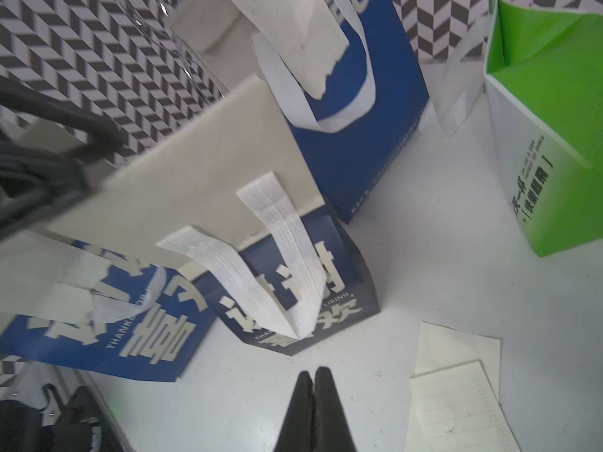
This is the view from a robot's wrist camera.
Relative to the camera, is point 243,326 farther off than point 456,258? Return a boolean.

False

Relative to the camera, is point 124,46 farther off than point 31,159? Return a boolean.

True

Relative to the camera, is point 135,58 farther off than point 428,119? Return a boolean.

True

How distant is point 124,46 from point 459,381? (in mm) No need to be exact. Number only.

773

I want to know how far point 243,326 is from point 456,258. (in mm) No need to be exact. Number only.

242

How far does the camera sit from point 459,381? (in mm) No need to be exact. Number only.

241

